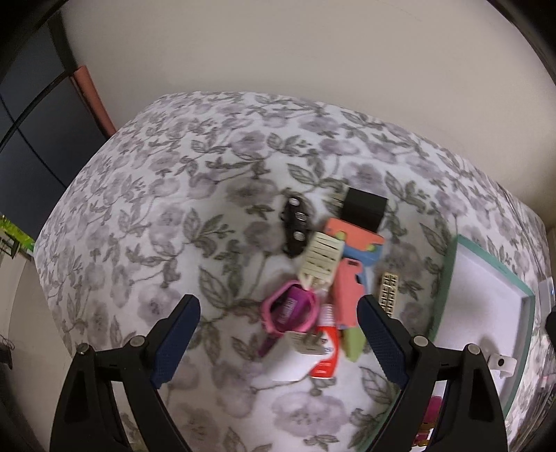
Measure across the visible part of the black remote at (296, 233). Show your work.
Physical size ≈ 7.0 cm
Edges: (294, 195), (298, 255)
Size in the image = √((298 − 294)² + (255 − 195)²) = 60 px
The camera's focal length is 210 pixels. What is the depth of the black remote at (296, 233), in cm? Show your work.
Distance = focal length × physical size / size in the image = 210 × 7.0 / 60 = 24.5 cm
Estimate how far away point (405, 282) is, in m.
0.215
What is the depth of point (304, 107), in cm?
39.2
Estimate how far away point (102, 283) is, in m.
0.245
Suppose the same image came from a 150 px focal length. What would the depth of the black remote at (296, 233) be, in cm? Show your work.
Distance = focal length × physical size / size in the image = 150 × 7.0 / 60 = 17.5 cm
